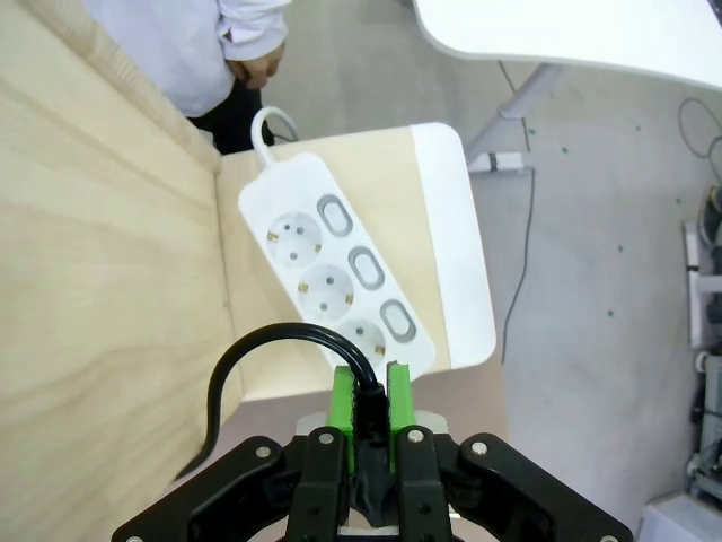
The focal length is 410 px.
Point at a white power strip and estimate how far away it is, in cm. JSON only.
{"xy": [317, 245], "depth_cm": 28.3}
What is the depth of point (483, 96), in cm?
135.5
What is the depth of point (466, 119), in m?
1.35
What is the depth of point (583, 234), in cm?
134.5
